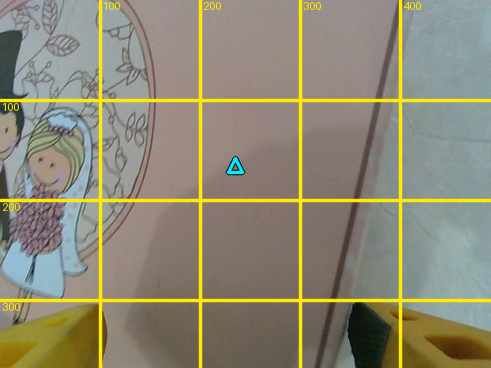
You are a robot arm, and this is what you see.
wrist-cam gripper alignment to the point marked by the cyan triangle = 2 millimetres to the right and 39 millimetres up
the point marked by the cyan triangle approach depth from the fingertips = 23 millimetres
